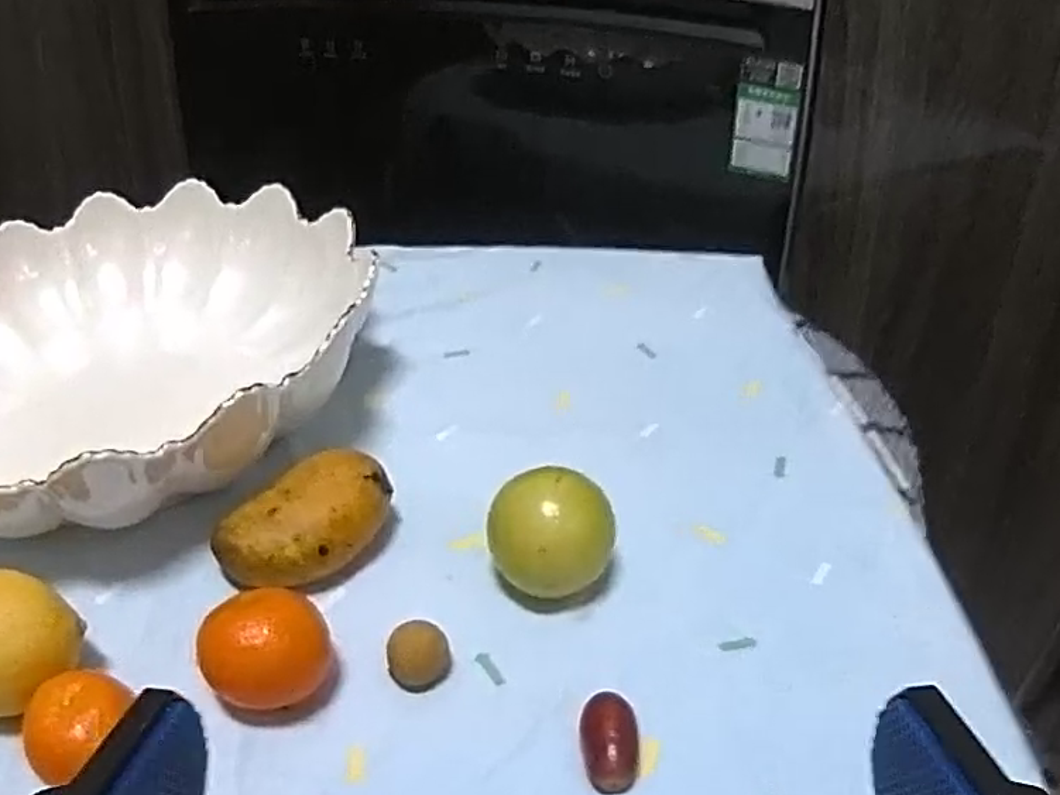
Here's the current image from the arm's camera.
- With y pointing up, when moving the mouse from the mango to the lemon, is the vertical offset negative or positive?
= negative
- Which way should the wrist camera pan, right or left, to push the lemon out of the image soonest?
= right
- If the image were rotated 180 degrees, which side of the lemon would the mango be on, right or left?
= left
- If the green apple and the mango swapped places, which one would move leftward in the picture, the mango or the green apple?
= the green apple
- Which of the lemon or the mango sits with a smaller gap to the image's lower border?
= the lemon
